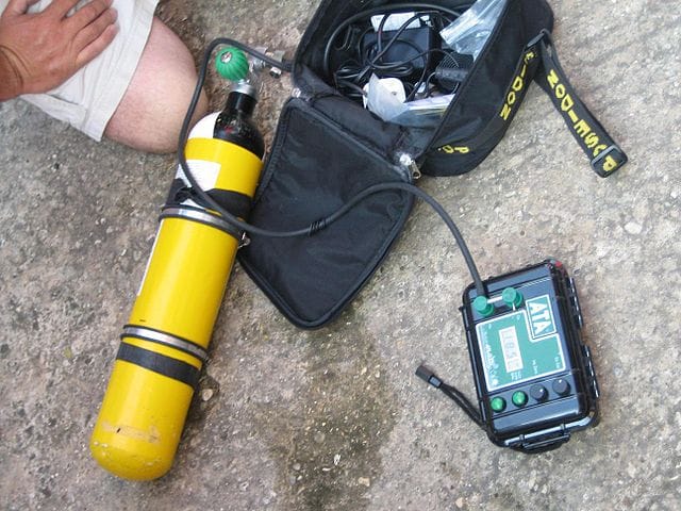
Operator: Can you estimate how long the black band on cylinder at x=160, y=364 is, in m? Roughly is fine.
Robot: 0.1 m.
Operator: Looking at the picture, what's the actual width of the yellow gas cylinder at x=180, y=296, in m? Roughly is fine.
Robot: 0.1 m.
